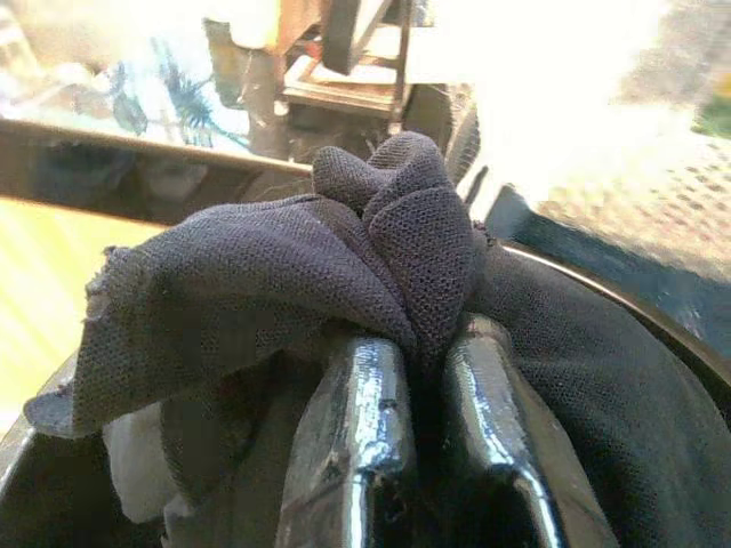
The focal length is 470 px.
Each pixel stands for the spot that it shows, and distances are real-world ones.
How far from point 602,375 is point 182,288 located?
3.41 inches

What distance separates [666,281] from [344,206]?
0.215 meters

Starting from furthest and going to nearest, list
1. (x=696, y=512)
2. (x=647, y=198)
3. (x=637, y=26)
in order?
(x=647, y=198) > (x=637, y=26) > (x=696, y=512)

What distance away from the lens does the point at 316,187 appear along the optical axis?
0.339 ft

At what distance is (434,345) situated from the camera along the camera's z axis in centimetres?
8.0

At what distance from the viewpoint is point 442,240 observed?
8.6cm

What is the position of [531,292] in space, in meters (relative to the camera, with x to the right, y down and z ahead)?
(0.038, 0.005, 0.107)

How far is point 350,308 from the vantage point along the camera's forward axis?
0.255 feet

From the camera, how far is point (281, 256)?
0.078m

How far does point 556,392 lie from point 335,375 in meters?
0.049

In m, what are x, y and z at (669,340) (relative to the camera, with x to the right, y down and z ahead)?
(0.153, 0.036, 0.231)

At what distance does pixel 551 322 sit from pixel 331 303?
2.18 inches

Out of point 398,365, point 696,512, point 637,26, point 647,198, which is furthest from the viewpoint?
point 647,198

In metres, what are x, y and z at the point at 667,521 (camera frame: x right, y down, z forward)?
(0.054, 0.045, 0.082)

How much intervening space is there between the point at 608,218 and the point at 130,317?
0.211 meters

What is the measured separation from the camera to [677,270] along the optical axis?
0.228 metres

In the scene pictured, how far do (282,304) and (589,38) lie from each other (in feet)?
0.548

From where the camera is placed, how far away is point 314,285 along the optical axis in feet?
0.254

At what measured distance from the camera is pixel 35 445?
12.2 cm

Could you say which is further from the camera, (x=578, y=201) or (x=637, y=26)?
(x=578, y=201)

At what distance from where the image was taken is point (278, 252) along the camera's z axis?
79mm

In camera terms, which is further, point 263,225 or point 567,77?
point 567,77

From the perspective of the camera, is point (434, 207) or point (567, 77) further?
point (567, 77)
